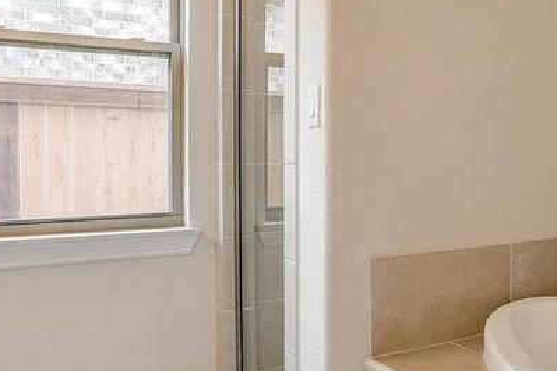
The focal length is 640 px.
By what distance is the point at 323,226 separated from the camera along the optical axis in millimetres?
1736

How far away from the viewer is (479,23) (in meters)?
1.88

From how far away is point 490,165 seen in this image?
1917mm

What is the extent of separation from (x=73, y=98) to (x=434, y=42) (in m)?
1.34

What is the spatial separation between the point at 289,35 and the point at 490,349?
105 cm

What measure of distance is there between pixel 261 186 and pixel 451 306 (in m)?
0.90

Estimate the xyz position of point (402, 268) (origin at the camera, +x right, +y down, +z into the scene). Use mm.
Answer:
(357, 237, 1803)

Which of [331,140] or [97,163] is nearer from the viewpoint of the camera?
[331,140]

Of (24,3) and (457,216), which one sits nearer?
(457,216)

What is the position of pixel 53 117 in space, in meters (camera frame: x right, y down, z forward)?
(-0.76, -0.24, 2.46)

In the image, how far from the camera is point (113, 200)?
2.55m

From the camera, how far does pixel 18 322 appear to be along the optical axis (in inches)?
94.4

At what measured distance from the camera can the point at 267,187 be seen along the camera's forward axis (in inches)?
95.6

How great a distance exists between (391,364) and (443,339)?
0.77 feet

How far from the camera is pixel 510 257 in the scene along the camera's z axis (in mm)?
1962

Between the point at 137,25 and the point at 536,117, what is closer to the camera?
the point at 536,117

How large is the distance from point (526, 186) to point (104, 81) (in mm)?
1563

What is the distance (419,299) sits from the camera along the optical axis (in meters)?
1.83

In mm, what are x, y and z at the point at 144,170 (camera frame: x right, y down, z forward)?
(-483, -56, 2586)

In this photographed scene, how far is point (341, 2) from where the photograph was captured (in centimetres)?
171

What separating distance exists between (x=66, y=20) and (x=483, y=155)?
1.54 metres
